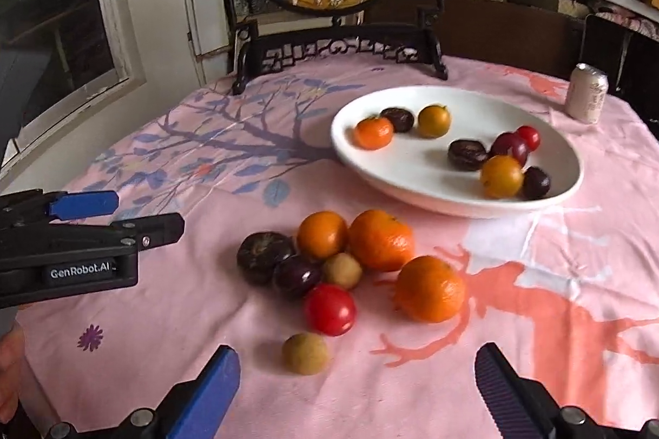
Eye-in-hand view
**If the dark wrinkled fruit at (260, 253) were slid to the plate at (413, 170), which way would it move in the image, down or up?**
up

**Which way along the image's horizontal axis does the dark wrinkled fruit at (260, 253) need to go to meet the plate at (413, 170)? Reply with left or right.**
right

**Quick one: in the image, is the red tomato at (329, 307) down or up from the orange fruit at (380, 241)?**
down

**Imagine someone sliding the dark wrinkled fruit at (260, 253) over to the orange fruit at (380, 241). Right or left, in the image?**
right

**i need to know: does the plate at (413, 170) go farther from the camera or closer to the camera when it's moved to the orange fruit at (380, 241)?**
closer

**Does the red tomato at (329, 307) have a width smaller than 0.046 m?**
Yes.

**Is the red tomato at (329, 307) a place that the plate at (413, 170) reaches by moving closer to the camera or farther from the camera?**
closer

